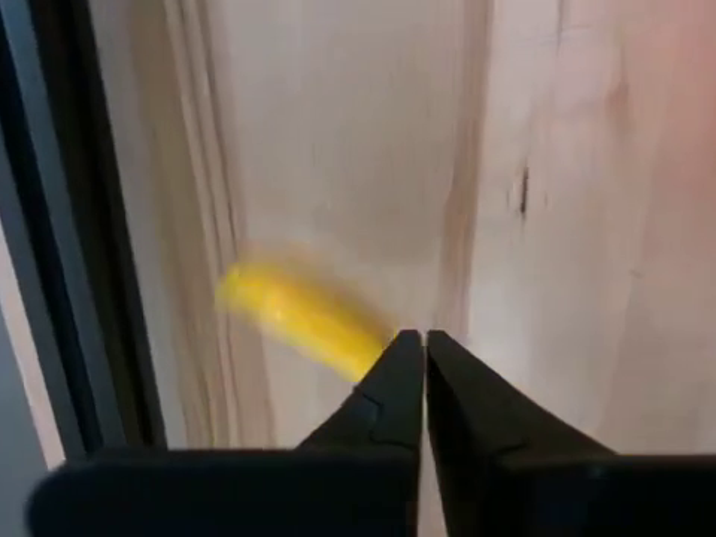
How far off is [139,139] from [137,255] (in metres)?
0.03

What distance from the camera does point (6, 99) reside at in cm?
11.7

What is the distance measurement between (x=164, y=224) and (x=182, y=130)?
27mm

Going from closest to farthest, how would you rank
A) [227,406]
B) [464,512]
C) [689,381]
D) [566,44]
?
[464,512]
[566,44]
[689,381]
[227,406]

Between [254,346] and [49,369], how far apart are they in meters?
0.06

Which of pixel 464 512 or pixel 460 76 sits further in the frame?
pixel 460 76

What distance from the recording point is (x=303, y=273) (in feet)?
0.46

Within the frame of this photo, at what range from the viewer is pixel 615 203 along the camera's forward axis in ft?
0.40

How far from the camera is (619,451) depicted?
146mm

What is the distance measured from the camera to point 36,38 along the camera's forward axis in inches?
4.42

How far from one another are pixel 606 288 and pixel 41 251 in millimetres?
151

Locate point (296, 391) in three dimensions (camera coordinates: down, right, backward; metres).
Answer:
(0.039, -0.019, -0.154)

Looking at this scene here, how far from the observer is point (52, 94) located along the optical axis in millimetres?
118

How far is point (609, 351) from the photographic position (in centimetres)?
13.6

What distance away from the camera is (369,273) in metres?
0.14

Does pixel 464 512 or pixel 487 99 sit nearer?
pixel 464 512

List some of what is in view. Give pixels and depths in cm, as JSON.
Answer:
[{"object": "yellow pen", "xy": [296, 316], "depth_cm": 14.2}]

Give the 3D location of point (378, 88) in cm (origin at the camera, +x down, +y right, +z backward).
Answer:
(-4.5, 0.5, -12.1)
